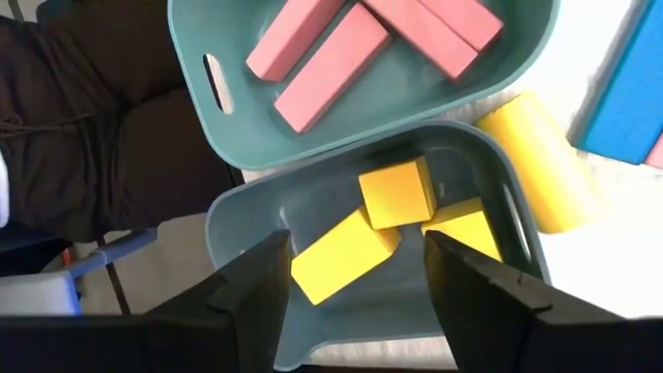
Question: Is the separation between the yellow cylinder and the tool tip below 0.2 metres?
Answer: Yes

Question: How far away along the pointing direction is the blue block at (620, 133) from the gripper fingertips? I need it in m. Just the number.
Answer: 0.044

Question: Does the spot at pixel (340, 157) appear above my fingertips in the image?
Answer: Yes

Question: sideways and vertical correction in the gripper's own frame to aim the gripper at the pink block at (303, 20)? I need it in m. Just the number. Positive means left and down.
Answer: [0.026, -0.075]

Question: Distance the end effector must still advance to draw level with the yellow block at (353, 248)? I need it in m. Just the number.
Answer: 0.061

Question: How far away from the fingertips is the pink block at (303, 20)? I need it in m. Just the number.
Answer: 0.125

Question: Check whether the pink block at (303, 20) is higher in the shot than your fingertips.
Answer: Yes

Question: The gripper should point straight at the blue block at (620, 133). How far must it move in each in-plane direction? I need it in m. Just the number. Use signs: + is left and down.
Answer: [-0.111, -0.027]

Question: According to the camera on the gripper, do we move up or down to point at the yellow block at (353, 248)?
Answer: down

